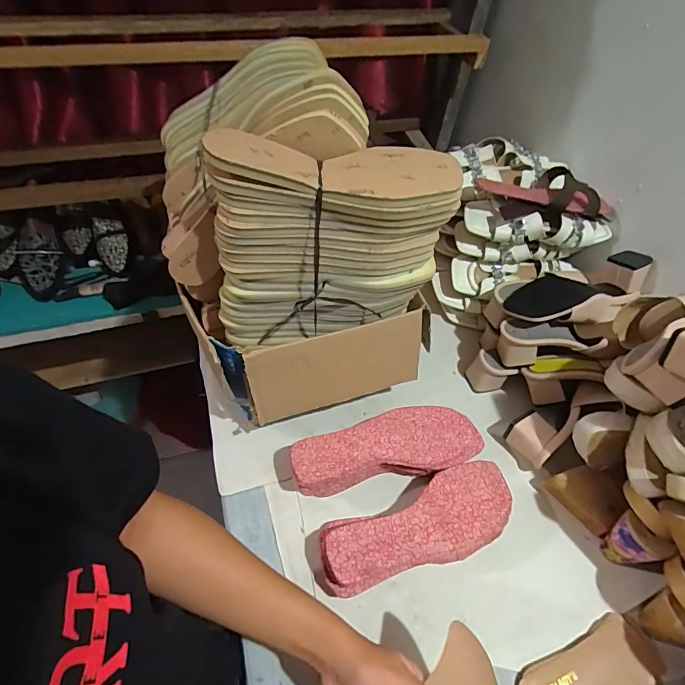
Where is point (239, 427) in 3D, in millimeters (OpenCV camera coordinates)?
(-148, 122, 601)

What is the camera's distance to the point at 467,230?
2.185 ft

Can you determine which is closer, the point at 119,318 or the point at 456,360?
the point at 456,360

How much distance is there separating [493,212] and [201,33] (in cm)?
58.5

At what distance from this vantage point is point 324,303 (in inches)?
19.15

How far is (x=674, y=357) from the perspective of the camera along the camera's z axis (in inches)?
15.99

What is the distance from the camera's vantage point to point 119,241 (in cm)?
89.2

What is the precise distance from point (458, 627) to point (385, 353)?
0.987 feet

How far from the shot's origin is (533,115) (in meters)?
0.98

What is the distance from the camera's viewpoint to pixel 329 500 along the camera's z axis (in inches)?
21.89

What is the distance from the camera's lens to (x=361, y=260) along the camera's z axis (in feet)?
1.43

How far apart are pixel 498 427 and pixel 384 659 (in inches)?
15.13

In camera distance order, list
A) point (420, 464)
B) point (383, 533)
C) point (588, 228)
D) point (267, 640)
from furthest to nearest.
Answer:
point (588, 228)
point (420, 464)
point (383, 533)
point (267, 640)

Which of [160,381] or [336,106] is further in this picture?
[160,381]

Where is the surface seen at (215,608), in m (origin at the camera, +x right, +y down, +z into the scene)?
(-0.106, 0.222, 0.348)

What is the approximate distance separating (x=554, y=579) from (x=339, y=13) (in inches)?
39.06

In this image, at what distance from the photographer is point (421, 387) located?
65.6cm

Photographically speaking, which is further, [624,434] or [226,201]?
[624,434]

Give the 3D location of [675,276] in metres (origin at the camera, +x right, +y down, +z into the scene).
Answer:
(0.516, -0.101, 0.648)

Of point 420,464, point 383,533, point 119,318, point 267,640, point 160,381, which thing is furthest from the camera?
point 160,381

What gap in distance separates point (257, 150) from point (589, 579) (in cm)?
61.6

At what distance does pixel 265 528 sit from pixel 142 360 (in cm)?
87.2

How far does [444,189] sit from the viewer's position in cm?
38.1
